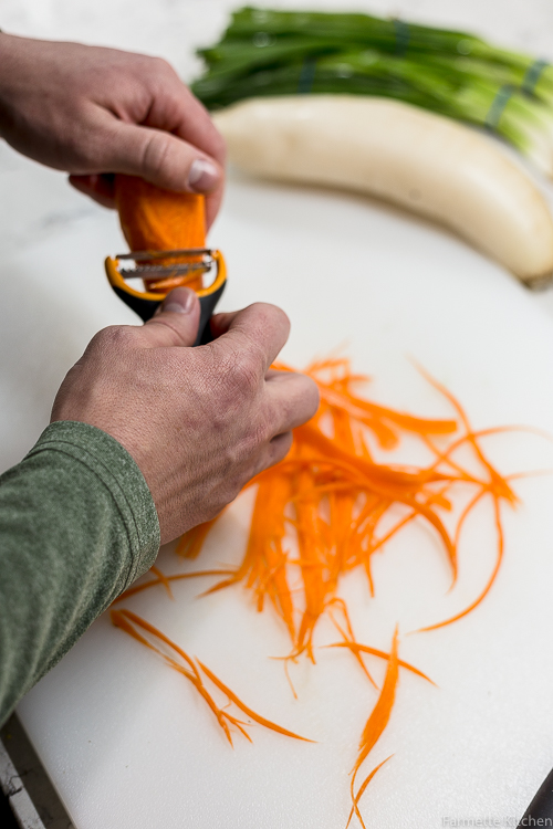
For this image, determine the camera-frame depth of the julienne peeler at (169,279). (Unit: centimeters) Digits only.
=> 54.0
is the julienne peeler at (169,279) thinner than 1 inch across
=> No.
